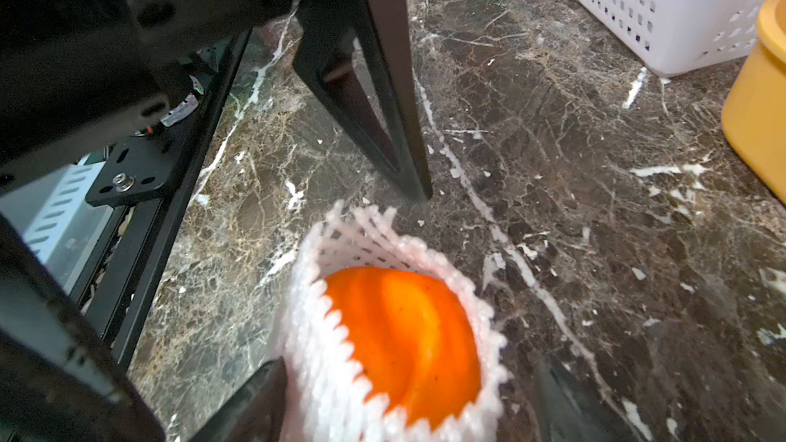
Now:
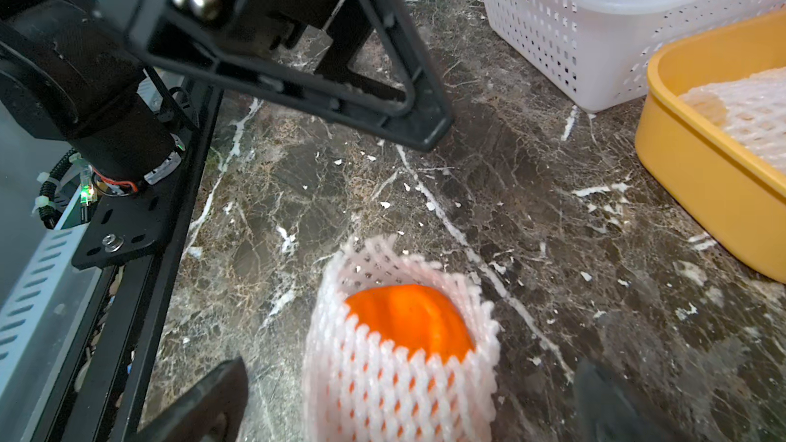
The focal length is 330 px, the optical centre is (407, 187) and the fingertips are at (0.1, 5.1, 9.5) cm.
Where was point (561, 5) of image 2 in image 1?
out of view
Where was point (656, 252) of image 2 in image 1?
[737, 254]
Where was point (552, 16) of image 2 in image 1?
out of view
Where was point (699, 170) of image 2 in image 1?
out of view
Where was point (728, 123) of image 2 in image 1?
out of view
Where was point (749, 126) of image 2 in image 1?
out of view
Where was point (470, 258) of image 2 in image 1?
[495, 237]
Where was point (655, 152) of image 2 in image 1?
[751, 125]
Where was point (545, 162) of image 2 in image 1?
[599, 132]
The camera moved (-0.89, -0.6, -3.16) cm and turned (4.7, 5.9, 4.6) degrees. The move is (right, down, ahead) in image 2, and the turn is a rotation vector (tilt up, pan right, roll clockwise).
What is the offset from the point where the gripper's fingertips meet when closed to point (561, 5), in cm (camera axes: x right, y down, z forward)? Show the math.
Match in image 1: out of view, so can't triangulate
Estimated depth ~ 23.9 cm
Right of the camera ~ 11.2 cm
Down from the camera ~ -12.3 cm
From the fingertips = (right, down, depth) - fingertips = (11.2, -12.3, 23.9) - (0.1, 5.1, 9.5) = (11.1, -17.4, 14.4) cm
Would closing now pinch that exact spot? no
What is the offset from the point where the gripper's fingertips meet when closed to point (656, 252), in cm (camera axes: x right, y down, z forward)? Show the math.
Match in image 1: (737, 254)
Lens distortion: small
Without the rotation = (737, 254) rotated by (-4.7, -5.9, -4.6) degrees = (684, 252)
Parallax in x = 684 - 656 = 28 px
Pixels from centre = 684 - 407 = 277 px
Depth = (focal length * move right - pixels from centre * move ahead) / parallax = (330 * (-0.89) - 277 * (-3.16)) / 28 = (-293.7 - (-875.32)) / 28 = 581.62 / 28 = 20.8 cm
Right of the camera ~ 15.8 cm
Down from the camera ~ 3.8 cm
From the fingertips = (right, down, depth) - fingertips = (15.8, 3.8, 20.8) - (0.1, 5.1, 9.5) = (15.7, -1.3, 11.3) cm
Would closing now pinch that exact spot? no
